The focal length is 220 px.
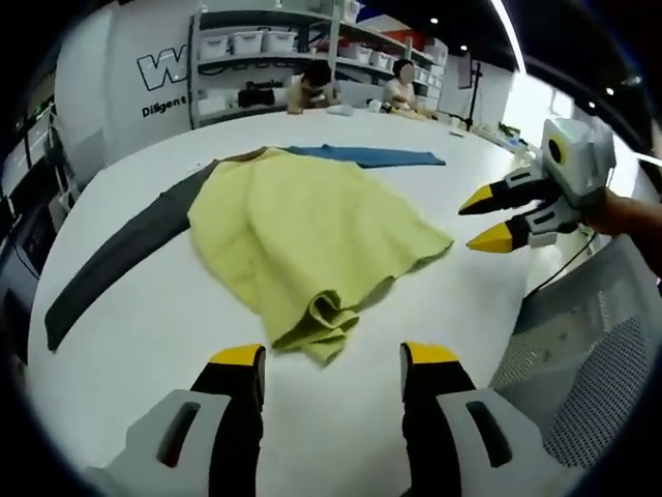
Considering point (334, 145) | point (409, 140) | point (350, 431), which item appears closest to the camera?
point (350, 431)

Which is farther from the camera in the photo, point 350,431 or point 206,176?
point 206,176

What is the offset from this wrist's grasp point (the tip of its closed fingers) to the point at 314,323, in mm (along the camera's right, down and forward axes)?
(-14, 8, 40)

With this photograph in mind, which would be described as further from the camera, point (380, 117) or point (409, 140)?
point (380, 117)

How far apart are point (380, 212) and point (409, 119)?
3.959ft

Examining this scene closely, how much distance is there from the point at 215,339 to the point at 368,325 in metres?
0.125

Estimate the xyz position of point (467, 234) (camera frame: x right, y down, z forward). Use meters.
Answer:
(0.188, -0.020, 0.275)

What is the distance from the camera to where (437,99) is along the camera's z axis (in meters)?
3.650

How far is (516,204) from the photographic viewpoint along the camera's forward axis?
185 millimetres

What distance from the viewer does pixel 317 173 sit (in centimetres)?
33.8

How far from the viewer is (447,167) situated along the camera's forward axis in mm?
495

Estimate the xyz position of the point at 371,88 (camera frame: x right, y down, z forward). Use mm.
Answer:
(270, -1197, 1313)

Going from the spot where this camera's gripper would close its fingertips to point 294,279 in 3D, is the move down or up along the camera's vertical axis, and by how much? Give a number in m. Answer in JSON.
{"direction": "up", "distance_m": 0.027}

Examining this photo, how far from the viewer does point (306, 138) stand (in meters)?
0.550

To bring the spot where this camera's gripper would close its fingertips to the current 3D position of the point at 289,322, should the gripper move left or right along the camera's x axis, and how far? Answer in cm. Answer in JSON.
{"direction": "left", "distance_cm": 3.1}

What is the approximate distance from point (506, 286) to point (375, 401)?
0.678ft

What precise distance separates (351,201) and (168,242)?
244 mm

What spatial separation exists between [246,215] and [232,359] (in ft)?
0.624

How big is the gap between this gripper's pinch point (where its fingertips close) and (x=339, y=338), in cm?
3.7

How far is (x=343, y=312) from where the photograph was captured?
172 mm

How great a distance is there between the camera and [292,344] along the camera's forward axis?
152mm

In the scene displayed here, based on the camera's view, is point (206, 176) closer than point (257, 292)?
No

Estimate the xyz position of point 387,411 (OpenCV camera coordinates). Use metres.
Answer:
(0.035, 0.111, 0.117)

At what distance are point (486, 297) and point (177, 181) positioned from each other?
0.538 meters

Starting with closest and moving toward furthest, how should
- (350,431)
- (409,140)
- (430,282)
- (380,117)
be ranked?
(350,431), (430,282), (409,140), (380,117)

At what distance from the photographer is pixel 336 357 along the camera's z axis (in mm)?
147

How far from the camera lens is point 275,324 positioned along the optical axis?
15.4cm
